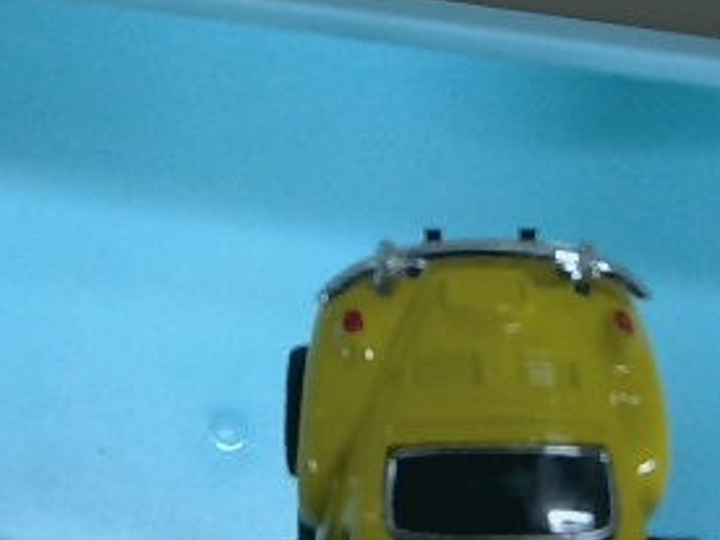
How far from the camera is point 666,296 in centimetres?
28.4

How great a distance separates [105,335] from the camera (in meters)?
0.298

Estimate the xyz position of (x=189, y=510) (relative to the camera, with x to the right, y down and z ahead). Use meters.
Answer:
(-0.043, 0.060, 0.312)

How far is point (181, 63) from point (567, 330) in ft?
0.510

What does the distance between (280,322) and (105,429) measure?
0.053m

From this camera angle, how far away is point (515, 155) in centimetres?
27.5

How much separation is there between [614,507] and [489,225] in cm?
15.1

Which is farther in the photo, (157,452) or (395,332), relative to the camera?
(157,452)

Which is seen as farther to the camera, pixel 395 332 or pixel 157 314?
pixel 157 314

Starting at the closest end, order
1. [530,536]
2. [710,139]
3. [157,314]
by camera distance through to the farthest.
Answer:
[530,536] → [710,139] → [157,314]

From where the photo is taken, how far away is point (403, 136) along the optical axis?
10.86 inches

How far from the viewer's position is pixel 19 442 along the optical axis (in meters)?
0.310

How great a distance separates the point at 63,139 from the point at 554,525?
0.600 ft

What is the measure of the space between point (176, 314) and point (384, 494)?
168mm

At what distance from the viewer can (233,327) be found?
295 mm

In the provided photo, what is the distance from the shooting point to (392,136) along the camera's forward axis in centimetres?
27.6

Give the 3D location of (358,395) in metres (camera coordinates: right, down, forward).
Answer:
(0.000, 0.014, 0.142)

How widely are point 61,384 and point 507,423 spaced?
0.191 metres

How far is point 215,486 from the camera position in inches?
12.17

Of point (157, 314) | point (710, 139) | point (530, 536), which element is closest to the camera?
point (530, 536)

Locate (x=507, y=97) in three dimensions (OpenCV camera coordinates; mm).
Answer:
(33, -39, 272)

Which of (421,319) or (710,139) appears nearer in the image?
(421,319)

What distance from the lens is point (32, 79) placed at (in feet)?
0.911
